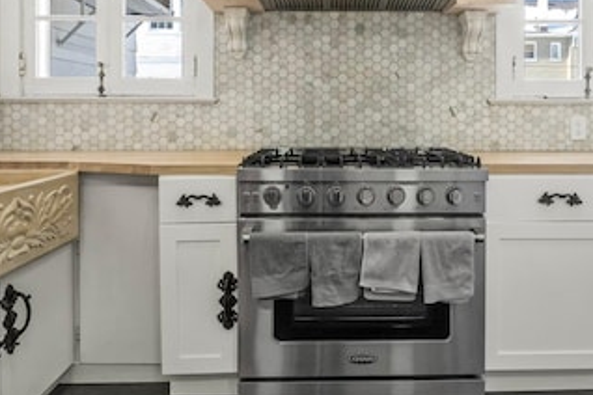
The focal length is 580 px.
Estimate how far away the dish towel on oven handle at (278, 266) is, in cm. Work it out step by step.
Opposite edges: (278, 233), (278, 298)
Real span ≈ 23.5 cm
Span in pixels = 298 − 233 = 65 px
Depth = focal length × real span / span in pixels = 580 × 23.5 / 65 = 209.7 cm
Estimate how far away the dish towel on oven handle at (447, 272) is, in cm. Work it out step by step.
Opposite edges: (448, 231), (448, 304)
Real span ≈ 26.4 cm
Span in pixels = 304 − 231 = 73 px
Depth = focal length × real span / span in pixels = 580 × 26.4 / 73 = 209.8 cm
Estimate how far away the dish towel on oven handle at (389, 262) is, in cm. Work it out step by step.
Opposite edges: (389, 232), (389, 300)
Real span ≈ 24.6 cm
Span in pixels = 300 − 232 = 68 px
Depth = focal length × real span / span in pixels = 580 × 24.6 / 68 = 209.8 cm
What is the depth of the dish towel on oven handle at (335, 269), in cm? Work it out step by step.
Opposite edges: (334, 232), (334, 307)
Real span ≈ 26.9 cm
Span in pixels = 307 − 232 = 75 px
Depth = focal length × real span / span in pixels = 580 × 26.9 / 75 = 208.0 cm
